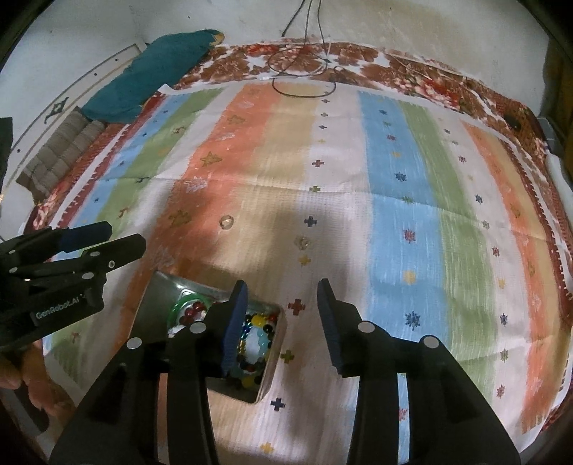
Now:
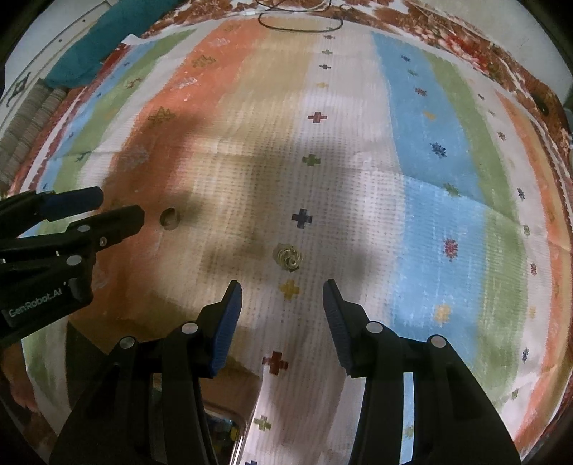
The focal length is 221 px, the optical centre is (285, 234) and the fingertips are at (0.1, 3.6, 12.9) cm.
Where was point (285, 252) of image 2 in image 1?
[301, 239]
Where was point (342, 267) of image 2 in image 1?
[336, 245]
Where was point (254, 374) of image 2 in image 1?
[284, 312]
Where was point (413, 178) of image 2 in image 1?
[378, 194]
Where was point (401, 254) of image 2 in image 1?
[372, 236]
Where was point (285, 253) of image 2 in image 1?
[301, 240]
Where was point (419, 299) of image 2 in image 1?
[389, 265]
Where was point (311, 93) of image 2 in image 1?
[314, 146]
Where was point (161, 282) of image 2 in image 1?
[220, 259]
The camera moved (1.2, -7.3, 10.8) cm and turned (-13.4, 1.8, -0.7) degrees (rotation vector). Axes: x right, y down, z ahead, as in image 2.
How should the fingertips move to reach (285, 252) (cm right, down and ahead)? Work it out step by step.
In image 1: (301, 239)
Lens distortion: small
Corrected for the turn = (301, 239) rotated by (13.4, -1.8, 0.7) degrees = (295, 187)
Parallax in y = 187 - 252 = -65 px
Pixels from centre = 187 - 234 = -47 px
Depth = (focal length * move down - pixels from centre * move ahead) / parallax = (221 * (-7.3) - (-47) * 10.8) / (-65) = (-1613.3 - (-507.6)) / (-65) = -1105.7 / (-65) = 17.0 cm
Right of the camera = (x - centre x) * depth / focal length = (285 - 285) * 17.0 / 221 = 0.0 cm
Down from the camera = (y - centre y) * depth / focal length = (252 - 234) * 17.0 / 221 = 1.4 cm
Offset = (right, down, depth) - fingertips = (0.0, 1.4, 17.0) - (0.1, 3.6, 12.9) = (-0.1, -2.2, 4.1) cm
Between the fingers? no
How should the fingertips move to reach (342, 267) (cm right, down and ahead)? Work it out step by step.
In image 1: (336, 245)
Lens distortion: small
Corrected for the turn = (336, 245) rotated by (13.4, -1.8, 0.7) degrees = (330, 194)
Parallax in y = 194 - 267 = -73 px
Pixels from centre = 194 - 234 = -40 px
Depth = (focal length * move down - pixels from centre * move ahead) / parallax = (221 * (-7.3) - (-40) * 10.8) / (-73) = (-1613.3 - (-432)) / (-73) = -1181.3 / (-73) = 16.2 cm
Right of the camera = (x - centre x) * depth / focal length = (342 - 285) * 16.2 / 221 = 4.2 cm
Down from the camera = (y - centre y) * depth / focal length = (267 - 234) * 16.2 / 221 = 2.4 cm
Offset = (right, down, depth) - fingertips = (4.2, 2.4, 16.2) - (0.1, 3.6, 12.9) = (4.1, -1.2, 3.3) cm
Between the fingers? no
